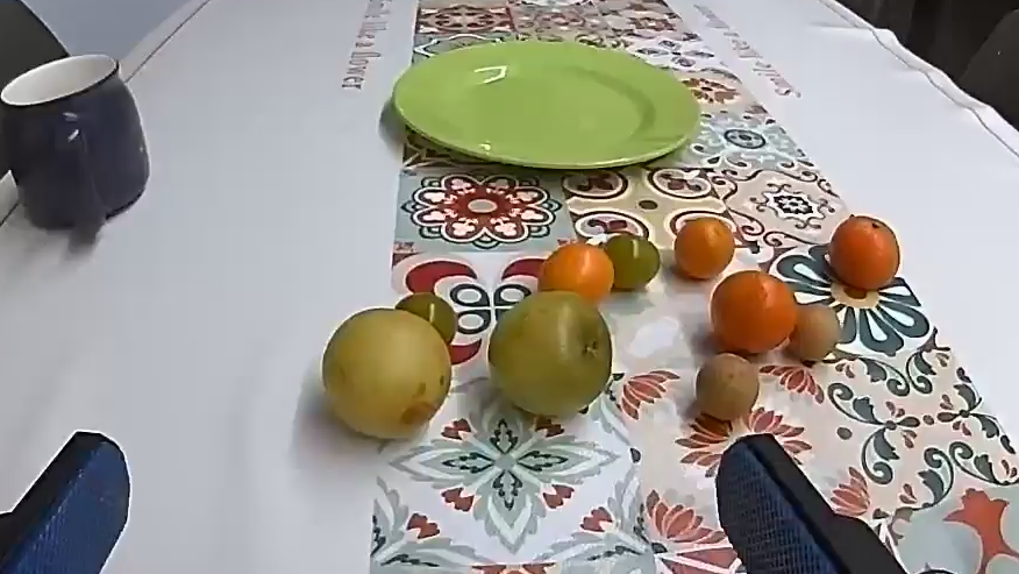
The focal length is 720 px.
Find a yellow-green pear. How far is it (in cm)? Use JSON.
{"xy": [387, 374], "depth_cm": 24.6}
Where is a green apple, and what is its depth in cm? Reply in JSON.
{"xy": [550, 351], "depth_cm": 25.4}
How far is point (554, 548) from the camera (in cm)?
22.5
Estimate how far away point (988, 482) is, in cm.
22.0
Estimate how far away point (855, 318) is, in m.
0.311
